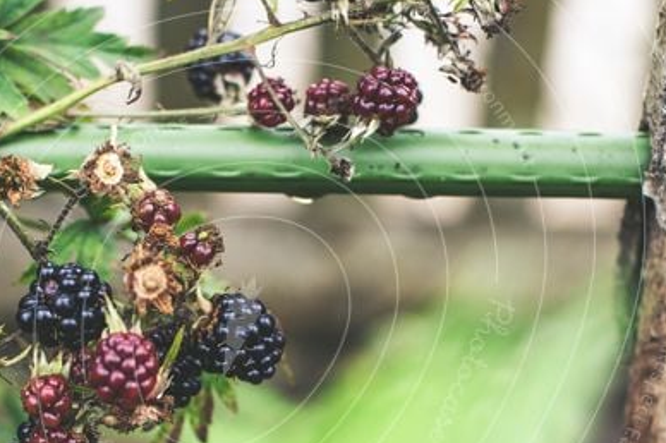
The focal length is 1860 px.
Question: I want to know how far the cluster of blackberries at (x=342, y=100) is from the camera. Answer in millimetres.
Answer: Roughly 460 millimetres.

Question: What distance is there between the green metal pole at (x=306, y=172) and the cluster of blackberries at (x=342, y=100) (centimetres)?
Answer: Roughly 2.0 centimetres.

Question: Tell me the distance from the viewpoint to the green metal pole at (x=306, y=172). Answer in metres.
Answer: Roughly 0.460 metres.

